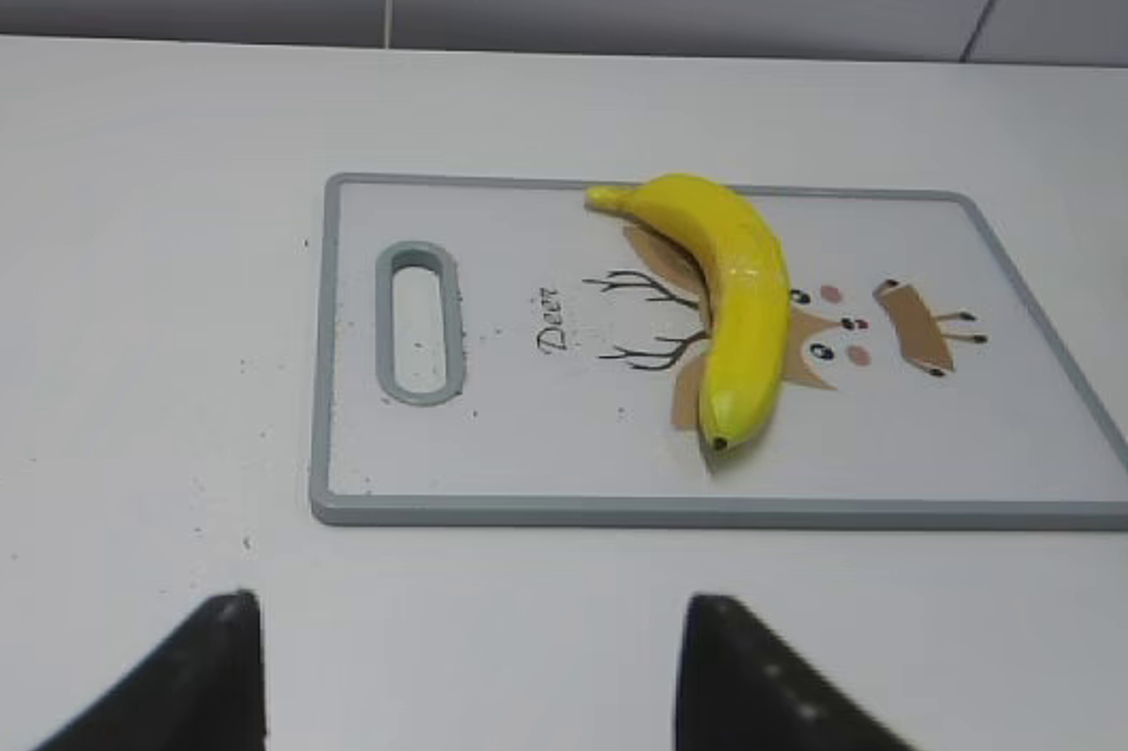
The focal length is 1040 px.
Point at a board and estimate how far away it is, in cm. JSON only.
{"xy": [491, 444], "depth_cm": 44.5}
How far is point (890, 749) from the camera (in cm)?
8.6
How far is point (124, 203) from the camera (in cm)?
53.6
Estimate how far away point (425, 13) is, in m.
0.663
